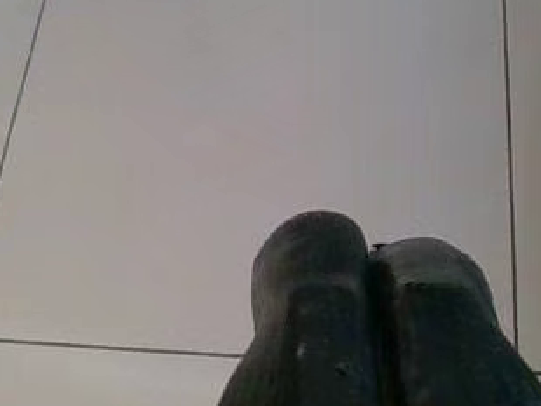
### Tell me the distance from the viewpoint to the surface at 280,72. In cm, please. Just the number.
81.5

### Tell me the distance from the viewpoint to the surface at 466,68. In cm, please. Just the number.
77.7

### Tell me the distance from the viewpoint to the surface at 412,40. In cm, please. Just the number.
79.9

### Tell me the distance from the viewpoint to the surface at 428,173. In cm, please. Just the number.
74.6

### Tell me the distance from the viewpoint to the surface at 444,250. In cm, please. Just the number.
8.7

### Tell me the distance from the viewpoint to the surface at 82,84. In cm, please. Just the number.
85.7

